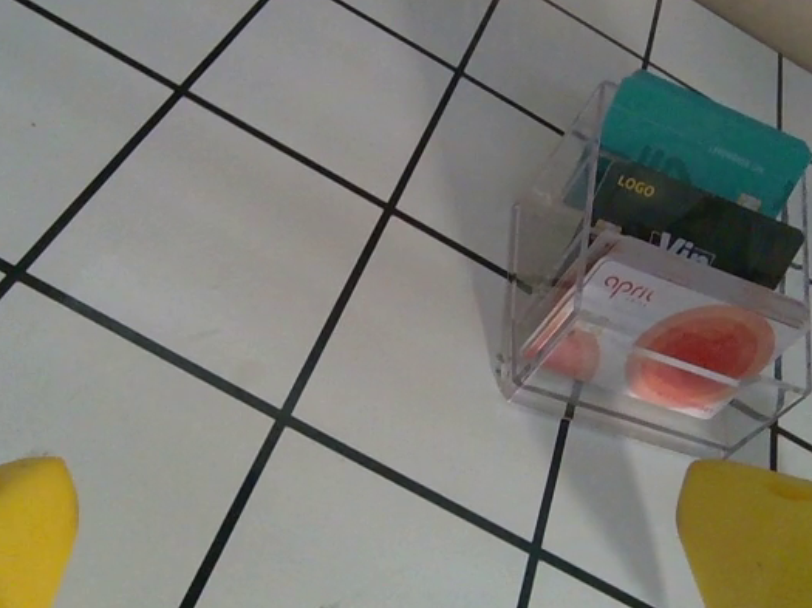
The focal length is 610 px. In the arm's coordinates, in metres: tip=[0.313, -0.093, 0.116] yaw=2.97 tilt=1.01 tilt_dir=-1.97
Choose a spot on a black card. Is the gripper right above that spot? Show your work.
Black card: pixel (695, 225)
Where the gripper would land: (246, 547)
Offset right in the image ≈ 0.151 m
Offset up in the image ≈ 0.113 m
Image right, in the arm's axes = (cos(yaw), sin(yaw)) = (cos(2.97), sin(2.97)) = (-0.985, 0.171)
Image up, in the arm's axes = (-sin(yaw), cos(yaw)) = (-0.171, -0.985)
Move = offset right * image right + offset up * image up = 0.151 * (-0.985, 0.171) + 0.113 * (-0.171, -0.985) = (-0.168, -0.085) m
Target = tip + move = (0.313, -0.093) + (-0.168, -0.085) = (0.145, -0.178) m
Distance to move = sqrt((-0.168)^2 + (-0.085)^2) = 0.188 m
Lined up (within 0.02 m)? 0.188 >= 0.02, so no
